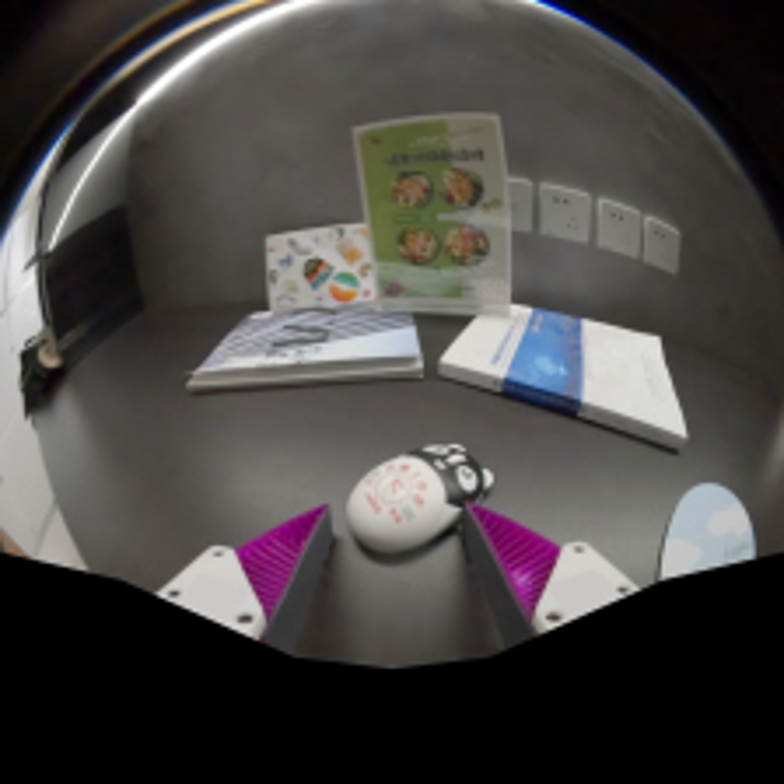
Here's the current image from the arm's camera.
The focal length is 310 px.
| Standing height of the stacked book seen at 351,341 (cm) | 2.4 |
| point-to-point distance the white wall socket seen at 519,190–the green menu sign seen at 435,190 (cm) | 14.5 |
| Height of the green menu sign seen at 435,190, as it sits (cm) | 30.2 |
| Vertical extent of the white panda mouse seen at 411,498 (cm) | 3.5 |
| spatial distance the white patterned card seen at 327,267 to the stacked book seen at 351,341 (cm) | 19.9 |
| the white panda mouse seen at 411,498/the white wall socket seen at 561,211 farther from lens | white wall socket |
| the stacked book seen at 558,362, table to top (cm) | 3.2 |
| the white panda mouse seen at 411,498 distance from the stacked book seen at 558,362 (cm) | 24.4 |
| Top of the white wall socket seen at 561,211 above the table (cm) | 22.9 |
